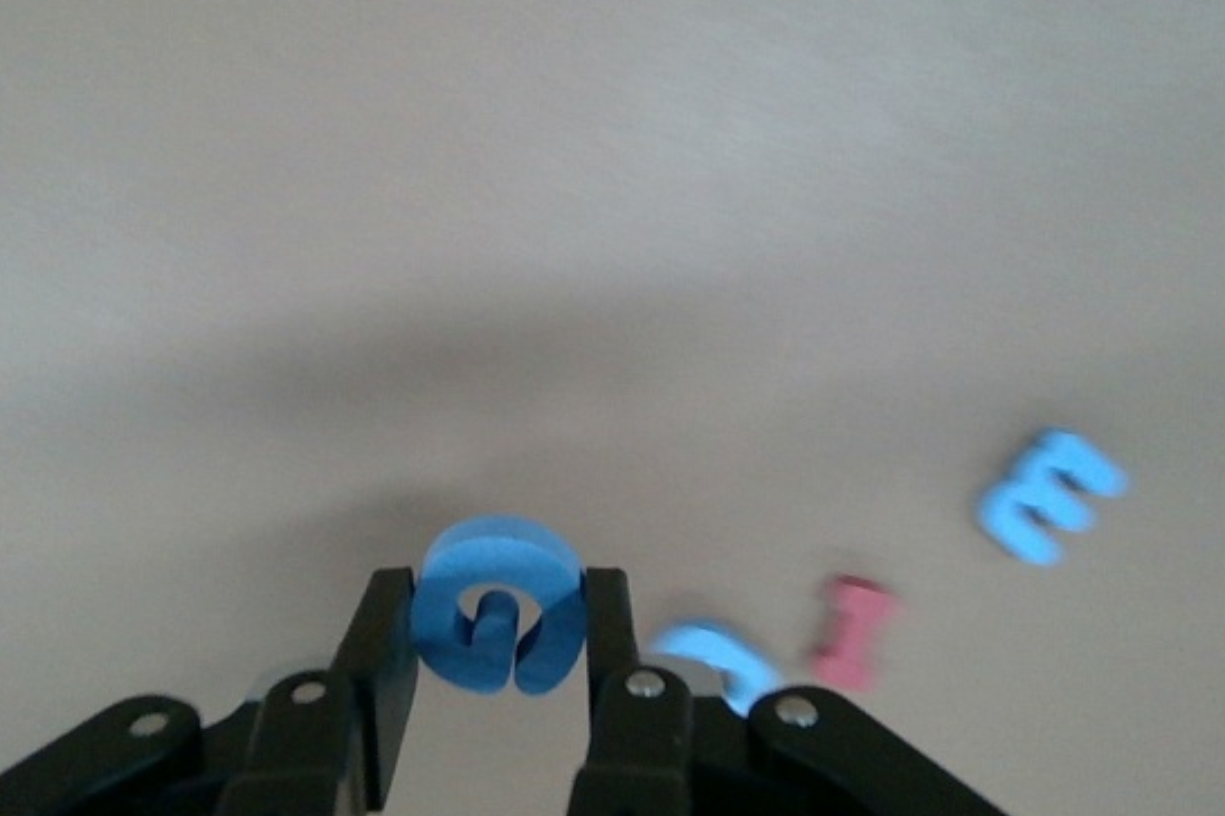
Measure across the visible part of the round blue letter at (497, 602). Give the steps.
Actual size ≈ 3.1 cm
Edge pixels: (497, 518), (497, 691)
Size in pixels = 691 - 518 = 173 px
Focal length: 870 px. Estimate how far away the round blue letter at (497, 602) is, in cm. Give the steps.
Depth = focal length × actual size / size in pixels = 870 × 3.1 / 173 = 15.6 cm
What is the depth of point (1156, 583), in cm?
25.4
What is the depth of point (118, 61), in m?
0.257
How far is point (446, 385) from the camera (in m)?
0.261
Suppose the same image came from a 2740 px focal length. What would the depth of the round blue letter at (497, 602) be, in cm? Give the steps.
Depth = focal length × actual size / size in pixels = 2740 × 3.1 / 173 = 49.1 cm
